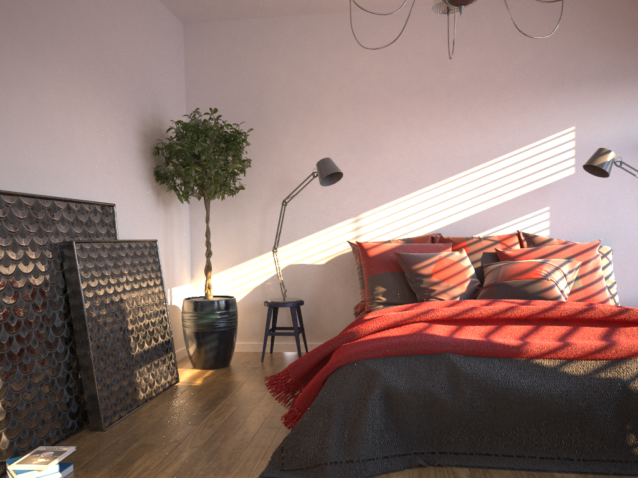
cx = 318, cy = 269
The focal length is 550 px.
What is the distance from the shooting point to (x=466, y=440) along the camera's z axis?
7.95 ft

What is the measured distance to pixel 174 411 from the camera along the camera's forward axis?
324 centimetres

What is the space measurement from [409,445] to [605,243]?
2.99 m

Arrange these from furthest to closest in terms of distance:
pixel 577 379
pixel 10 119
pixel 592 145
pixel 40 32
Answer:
pixel 592 145 → pixel 40 32 → pixel 10 119 → pixel 577 379

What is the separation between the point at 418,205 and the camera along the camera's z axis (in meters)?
4.67

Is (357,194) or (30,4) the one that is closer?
(30,4)

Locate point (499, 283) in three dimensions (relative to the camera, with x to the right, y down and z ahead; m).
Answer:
(1.20, 0.09, 3.66)

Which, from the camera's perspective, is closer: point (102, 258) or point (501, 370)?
point (501, 370)

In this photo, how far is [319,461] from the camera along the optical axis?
231 cm

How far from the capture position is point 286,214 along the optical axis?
4.83m

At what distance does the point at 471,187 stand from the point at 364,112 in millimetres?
1104

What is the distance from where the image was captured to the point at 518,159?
4542 millimetres

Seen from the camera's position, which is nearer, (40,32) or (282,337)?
(40,32)

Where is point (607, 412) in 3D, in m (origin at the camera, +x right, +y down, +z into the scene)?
(1.21, 0.60, 2.31)

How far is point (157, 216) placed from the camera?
4.30 meters

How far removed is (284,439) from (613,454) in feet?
4.60

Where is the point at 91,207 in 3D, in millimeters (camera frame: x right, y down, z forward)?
(-1325, -360, 3211)

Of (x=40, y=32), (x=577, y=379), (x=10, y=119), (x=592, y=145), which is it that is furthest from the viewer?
(x=592, y=145)

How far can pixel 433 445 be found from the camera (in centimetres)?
244

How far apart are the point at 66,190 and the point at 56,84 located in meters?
0.58

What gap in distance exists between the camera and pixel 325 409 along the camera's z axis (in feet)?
7.99

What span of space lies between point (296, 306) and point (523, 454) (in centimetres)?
261

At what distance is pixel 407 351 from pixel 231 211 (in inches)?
110
